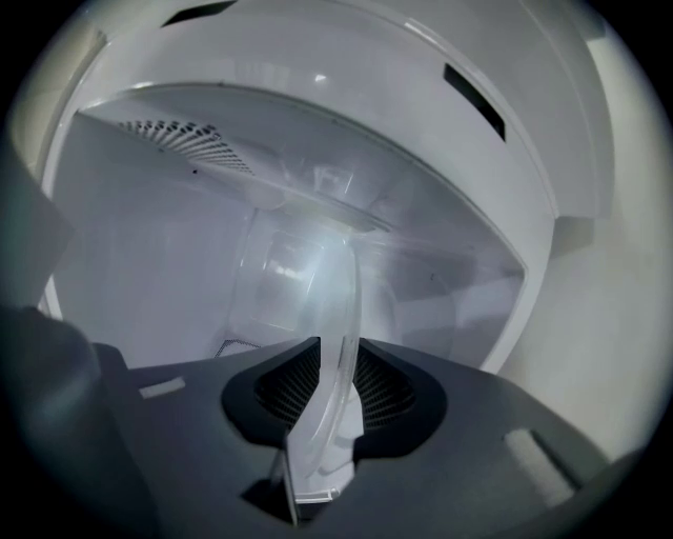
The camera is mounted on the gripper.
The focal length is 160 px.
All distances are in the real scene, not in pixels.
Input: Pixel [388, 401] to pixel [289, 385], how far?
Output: 5.0 centimetres
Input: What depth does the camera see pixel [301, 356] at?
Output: 8.0 centimetres
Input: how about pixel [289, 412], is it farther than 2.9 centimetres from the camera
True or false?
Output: True
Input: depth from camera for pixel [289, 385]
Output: 7.0 centimetres
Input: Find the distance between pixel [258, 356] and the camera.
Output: 6.9 centimetres
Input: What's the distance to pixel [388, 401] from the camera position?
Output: 6.1 centimetres
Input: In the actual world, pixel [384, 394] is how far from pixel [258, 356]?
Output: 6.6 centimetres
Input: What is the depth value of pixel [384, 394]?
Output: 6.6 centimetres
